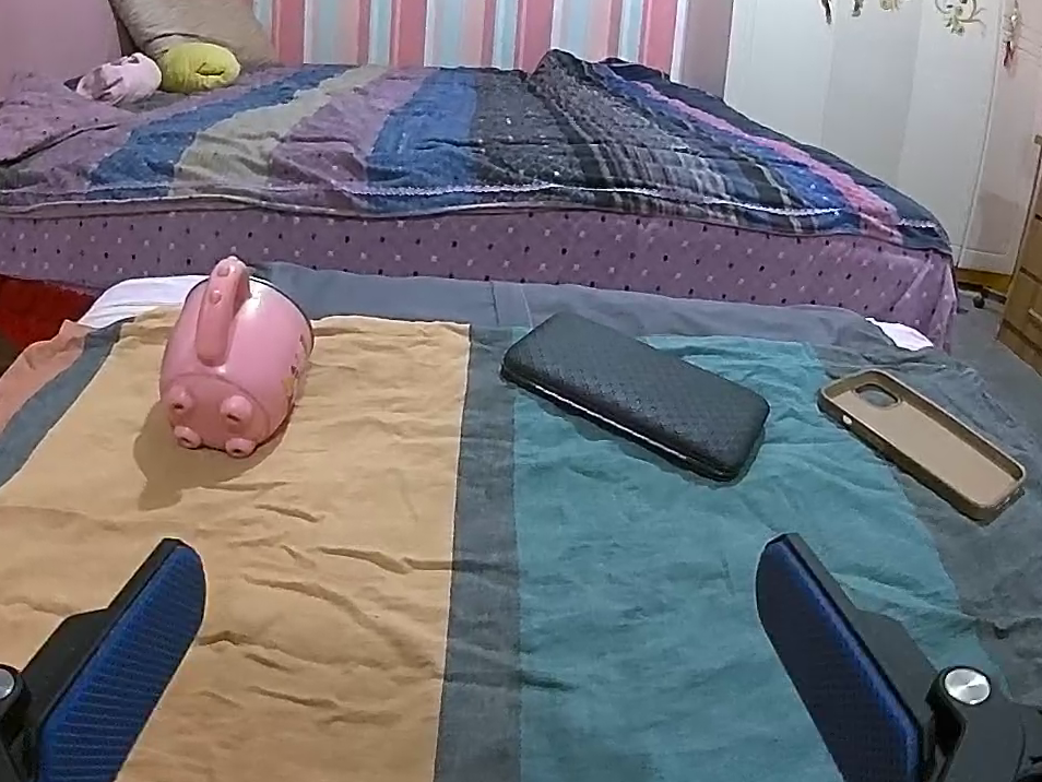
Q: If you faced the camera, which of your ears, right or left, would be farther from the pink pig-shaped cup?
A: left
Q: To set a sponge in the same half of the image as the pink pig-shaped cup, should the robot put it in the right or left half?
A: left
